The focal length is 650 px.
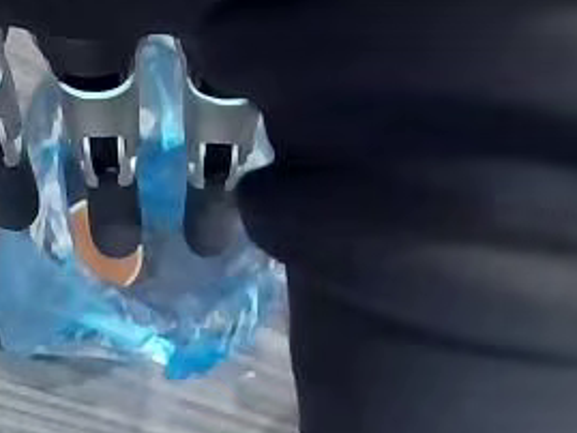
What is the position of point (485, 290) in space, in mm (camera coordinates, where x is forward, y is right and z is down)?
(62, 18, 7)

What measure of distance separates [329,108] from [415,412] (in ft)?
0.109

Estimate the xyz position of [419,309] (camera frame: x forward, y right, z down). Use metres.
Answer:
(0.064, 0.013, 0.009)

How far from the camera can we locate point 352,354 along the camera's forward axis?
7.2cm

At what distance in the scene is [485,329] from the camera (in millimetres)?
63

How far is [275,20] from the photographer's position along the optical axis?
0.213ft

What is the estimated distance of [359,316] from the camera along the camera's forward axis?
0.228 feet

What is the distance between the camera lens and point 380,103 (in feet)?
0.203

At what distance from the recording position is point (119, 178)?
0.163 m

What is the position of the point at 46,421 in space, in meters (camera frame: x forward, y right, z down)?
(0.576, -0.230, 0.192)

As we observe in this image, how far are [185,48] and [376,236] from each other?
3.4 centimetres

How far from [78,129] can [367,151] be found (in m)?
0.100

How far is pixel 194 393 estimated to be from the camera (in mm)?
693

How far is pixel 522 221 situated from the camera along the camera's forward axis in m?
0.064

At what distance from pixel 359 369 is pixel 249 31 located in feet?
0.121

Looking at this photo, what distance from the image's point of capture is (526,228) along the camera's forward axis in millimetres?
64
